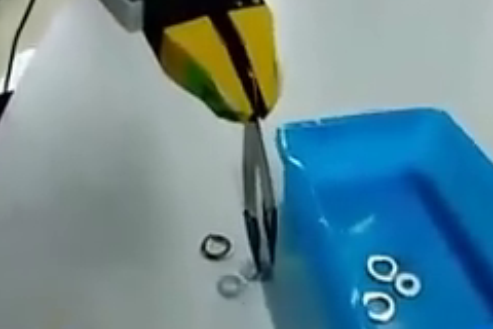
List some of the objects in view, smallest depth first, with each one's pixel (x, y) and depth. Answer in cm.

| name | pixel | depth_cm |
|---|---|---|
| metal ring | [381, 307] | 21.9 |
| metal ring | [383, 268] | 24.1 |
| metal ring | [214, 245] | 25.5 |

